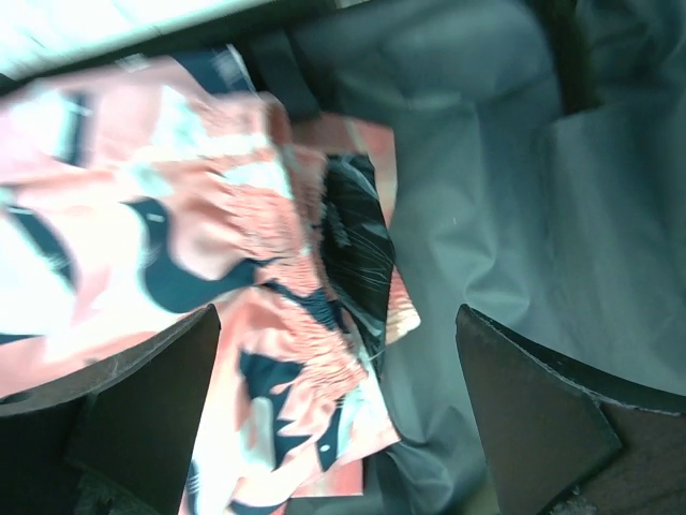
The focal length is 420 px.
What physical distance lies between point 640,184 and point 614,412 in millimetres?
214

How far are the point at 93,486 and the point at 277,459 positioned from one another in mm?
164

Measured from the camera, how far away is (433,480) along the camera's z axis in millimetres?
344

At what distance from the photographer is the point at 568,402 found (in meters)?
0.076

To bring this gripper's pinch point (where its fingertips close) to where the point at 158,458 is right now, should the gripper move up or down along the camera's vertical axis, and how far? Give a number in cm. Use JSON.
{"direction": "down", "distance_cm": 2.8}

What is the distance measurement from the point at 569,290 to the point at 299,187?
18.7 cm

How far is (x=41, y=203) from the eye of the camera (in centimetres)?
21.4

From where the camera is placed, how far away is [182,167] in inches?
7.52

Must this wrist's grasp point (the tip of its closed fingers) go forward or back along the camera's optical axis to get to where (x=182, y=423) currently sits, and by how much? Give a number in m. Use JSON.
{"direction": "back", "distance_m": 0.033}

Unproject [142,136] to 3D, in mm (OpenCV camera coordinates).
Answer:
(-90, -55, 188)

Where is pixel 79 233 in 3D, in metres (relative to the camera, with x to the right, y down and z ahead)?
(-0.141, -0.014, 0.224)

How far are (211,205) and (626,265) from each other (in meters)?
0.225

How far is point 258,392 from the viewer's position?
220 millimetres

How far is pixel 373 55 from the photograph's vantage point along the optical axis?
0.281 metres

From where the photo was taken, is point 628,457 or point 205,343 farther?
point 205,343

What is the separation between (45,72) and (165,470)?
9.84 inches

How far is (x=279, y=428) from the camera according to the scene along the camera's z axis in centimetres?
22.4

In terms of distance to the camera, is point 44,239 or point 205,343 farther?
point 44,239

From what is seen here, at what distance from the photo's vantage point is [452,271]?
0.346 m

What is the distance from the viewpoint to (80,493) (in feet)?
0.236

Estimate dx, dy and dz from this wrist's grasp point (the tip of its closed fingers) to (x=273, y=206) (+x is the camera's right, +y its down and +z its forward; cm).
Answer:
(-2.8, -4.4, 3.9)

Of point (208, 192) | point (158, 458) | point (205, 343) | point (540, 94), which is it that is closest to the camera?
point (158, 458)

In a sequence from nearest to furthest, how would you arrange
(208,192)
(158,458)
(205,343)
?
(158,458), (205,343), (208,192)

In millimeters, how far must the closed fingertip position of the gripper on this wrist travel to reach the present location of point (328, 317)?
54

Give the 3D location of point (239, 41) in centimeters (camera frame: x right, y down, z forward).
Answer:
(-5.8, -12.3, 23.7)

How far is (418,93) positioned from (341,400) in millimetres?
226

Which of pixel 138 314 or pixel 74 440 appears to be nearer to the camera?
pixel 74 440
